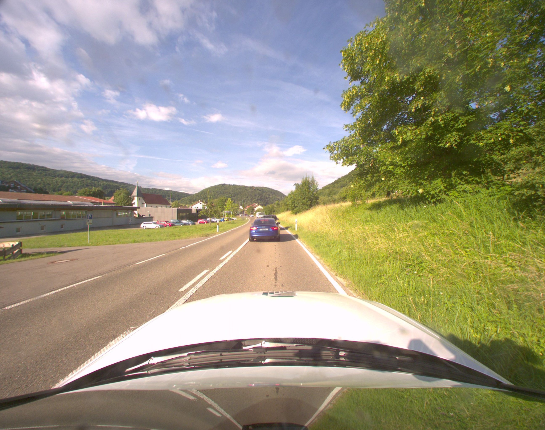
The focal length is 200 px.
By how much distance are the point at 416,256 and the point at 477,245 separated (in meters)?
1.29

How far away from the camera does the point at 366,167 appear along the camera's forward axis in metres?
11.7

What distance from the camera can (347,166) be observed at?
31.7 ft

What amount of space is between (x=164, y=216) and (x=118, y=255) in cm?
7213

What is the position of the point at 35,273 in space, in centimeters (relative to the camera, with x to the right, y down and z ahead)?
(-724, 178, 613)

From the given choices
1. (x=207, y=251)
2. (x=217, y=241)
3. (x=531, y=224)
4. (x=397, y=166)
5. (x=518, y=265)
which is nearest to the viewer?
(x=518, y=265)

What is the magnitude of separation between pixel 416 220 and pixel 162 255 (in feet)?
30.7

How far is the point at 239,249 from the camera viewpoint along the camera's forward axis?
9251 millimetres

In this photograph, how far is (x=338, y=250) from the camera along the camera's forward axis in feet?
24.4

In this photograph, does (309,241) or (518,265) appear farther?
(309,241)

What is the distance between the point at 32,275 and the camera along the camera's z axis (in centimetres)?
604

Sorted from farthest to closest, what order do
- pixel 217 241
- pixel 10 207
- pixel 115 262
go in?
1. pixel 10 207
2. pixel 217 241
3. pixel 115 262

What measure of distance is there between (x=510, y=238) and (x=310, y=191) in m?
35.6

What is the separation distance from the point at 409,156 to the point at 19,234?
50046 millimetres

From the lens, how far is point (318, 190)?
42.1 meters

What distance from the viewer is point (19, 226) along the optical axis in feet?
101

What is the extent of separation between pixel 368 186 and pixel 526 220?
721 cm

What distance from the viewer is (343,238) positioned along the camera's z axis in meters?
9.82

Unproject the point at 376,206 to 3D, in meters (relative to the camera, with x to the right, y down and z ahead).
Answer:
(7.84, -0.55, 16.04)

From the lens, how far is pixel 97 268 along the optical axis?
6.36 metres

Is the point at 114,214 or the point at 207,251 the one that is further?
the point at 114,214

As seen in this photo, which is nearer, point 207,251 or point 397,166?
point 207,251

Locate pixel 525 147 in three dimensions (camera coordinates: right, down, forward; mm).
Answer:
(5556, -1453, 4542)
